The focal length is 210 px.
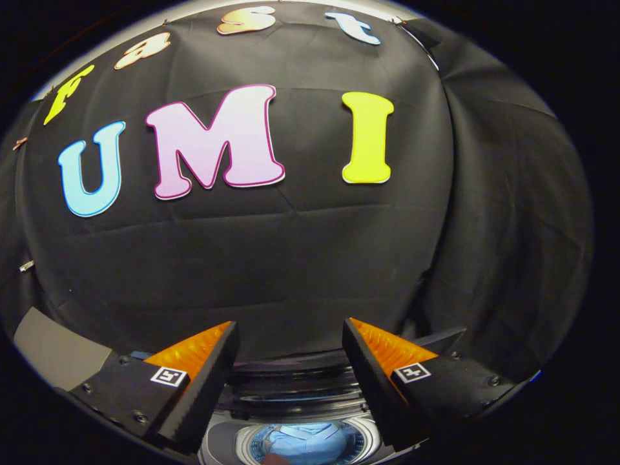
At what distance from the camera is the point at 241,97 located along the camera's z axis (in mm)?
414

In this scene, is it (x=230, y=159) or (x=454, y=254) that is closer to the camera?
(x=230, y=159)

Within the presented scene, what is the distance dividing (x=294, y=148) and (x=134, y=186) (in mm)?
458

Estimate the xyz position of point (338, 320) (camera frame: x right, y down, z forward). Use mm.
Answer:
(112, 374, 729)

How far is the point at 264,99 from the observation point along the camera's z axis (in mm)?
430

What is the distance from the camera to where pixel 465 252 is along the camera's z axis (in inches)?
22.72

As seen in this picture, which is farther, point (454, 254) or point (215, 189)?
point (454, 254)

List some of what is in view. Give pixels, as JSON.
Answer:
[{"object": "washing machine", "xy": [298, 400]}]

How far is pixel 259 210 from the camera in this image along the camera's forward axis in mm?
534

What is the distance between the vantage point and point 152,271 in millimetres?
516

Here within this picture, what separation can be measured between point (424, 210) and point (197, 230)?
70.9cm

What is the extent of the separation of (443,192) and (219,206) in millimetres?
723

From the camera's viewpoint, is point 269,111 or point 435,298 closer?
point 269,111

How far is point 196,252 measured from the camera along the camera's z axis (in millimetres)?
532

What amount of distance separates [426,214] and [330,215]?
0.352 meters

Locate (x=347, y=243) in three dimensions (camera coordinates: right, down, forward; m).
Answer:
(0.113, 0.038, 0.622)

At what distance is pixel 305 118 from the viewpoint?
473mm

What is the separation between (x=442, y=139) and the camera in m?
0.558
